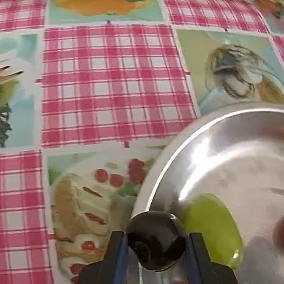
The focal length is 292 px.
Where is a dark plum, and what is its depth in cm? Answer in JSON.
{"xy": [156, 241], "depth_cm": 11.7}
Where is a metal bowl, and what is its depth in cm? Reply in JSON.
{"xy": [243, 132], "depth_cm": 21.4}
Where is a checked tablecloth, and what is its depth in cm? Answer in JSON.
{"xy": [101, 75], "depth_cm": 22.8}
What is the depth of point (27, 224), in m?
0.175
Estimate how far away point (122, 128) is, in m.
0.214
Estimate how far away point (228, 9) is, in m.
0.294
